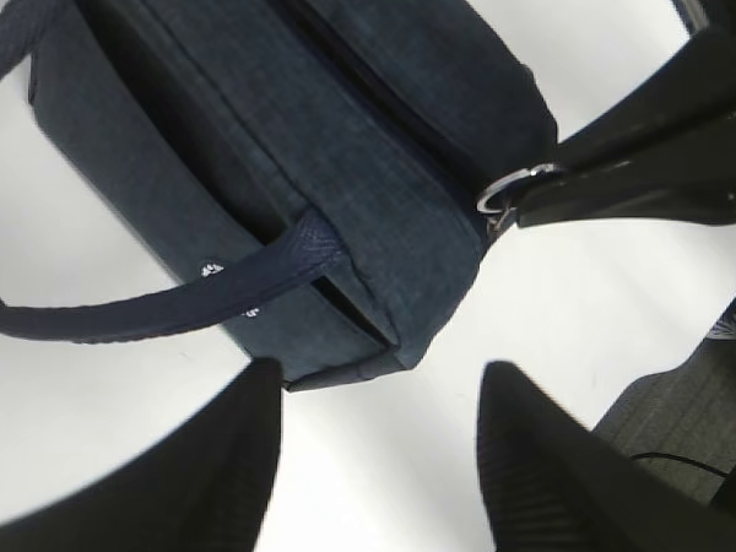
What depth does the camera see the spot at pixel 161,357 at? 39.2 centimetres
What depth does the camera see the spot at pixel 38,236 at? 37.8 centimetres
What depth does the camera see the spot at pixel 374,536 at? 41.7 centimetres
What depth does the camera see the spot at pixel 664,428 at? 131.8 centimetres
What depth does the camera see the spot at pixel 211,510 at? 7.6 centimetres
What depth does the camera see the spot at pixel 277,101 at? 18.7 centimetres
